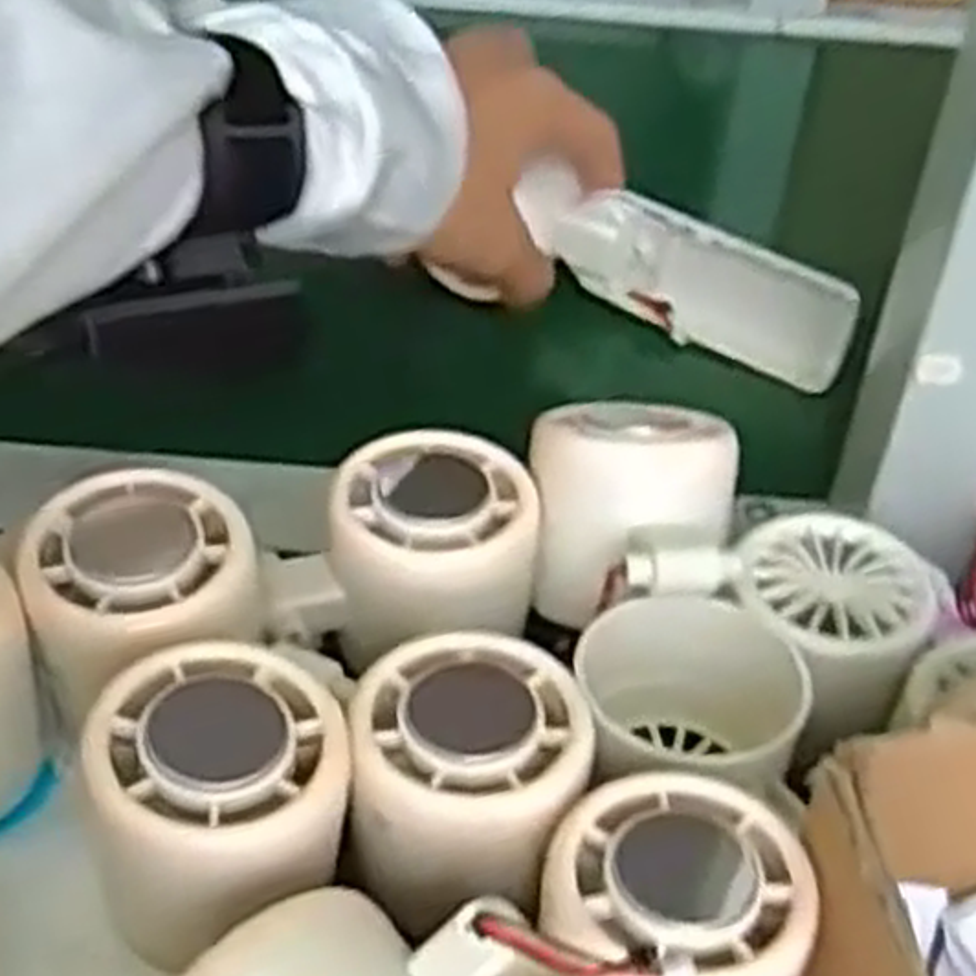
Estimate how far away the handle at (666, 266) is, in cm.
51.9
